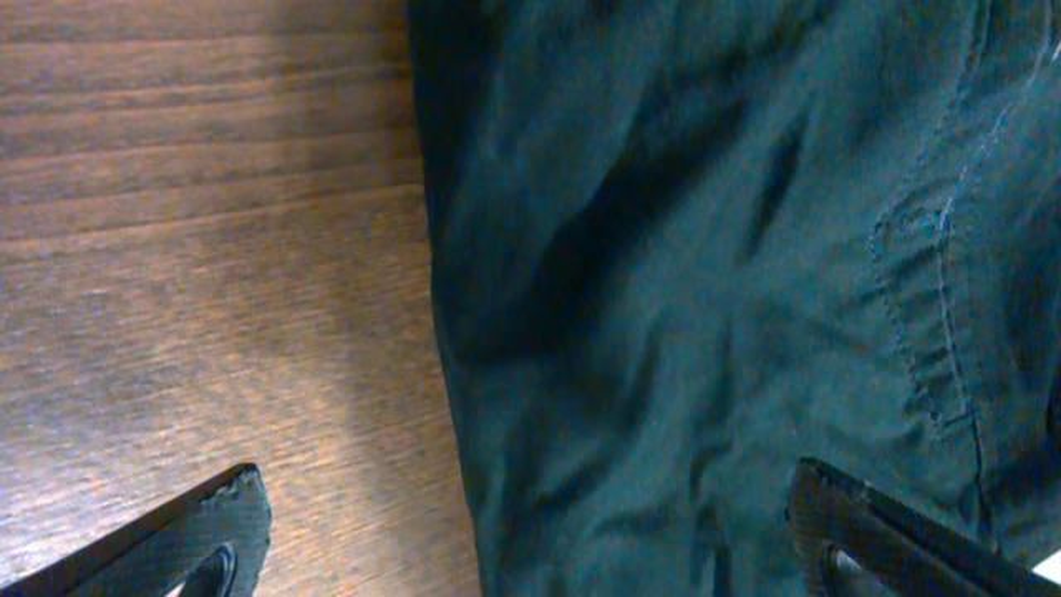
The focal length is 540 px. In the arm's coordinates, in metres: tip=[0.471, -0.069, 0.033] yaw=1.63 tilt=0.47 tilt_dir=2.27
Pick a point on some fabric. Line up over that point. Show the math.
Fabric: pixel (741, 183)
Going straight down, the gripper lands at: (459, 399)
Gap right in the image ≈ 0.082 m
Gap up in the image ≈ 0.056 m
Image right, in the arm's axes = (cos(yaw), sin(yaw)) = (cos(1.63), sin(1.63)) = (-0.059, 0.998)
Image up, in the arm's axes = (-sin(yaw), cos(yaw)) = (-0.998, -0.059)
Move = gap right × image right + gap up × image up = 0.082 × (-0.059, 0.998) + 0.056 × (-0.998, -0.059) = (-0.061, 0.079) m
Goal = tip + move = (0.471, -0.069) + (-0.061, 0.079) = (0.410, 0.010) m
Distance to move = √((-0.061)² + 0.079²) = 0.100 m
Lined up already (within 0.02 m)? 0.100 ≥ 0.02, so no
